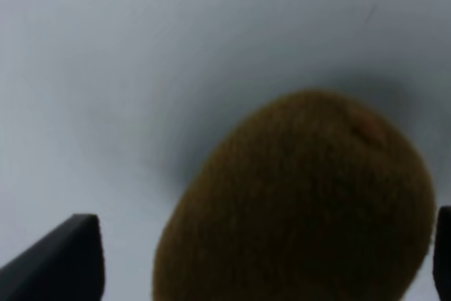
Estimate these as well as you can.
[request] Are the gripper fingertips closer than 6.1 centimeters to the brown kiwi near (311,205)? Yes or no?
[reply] yes
